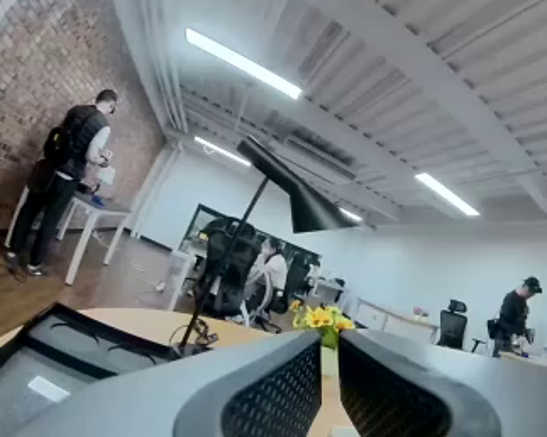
<question>Would you say pixel column 393, row 53 lies more than 4 m from where the camera is? (Y/N)</question>
<answer>N</answer>
<question>What depth does the camera see pixel column 193, row 376 at?</question>
<answer>Approximately 0.07 m</answer>
<question>Give me the range from the camera to pixel column 400, row 273.</question>
<answer>Approximately 4.50 m</answer>
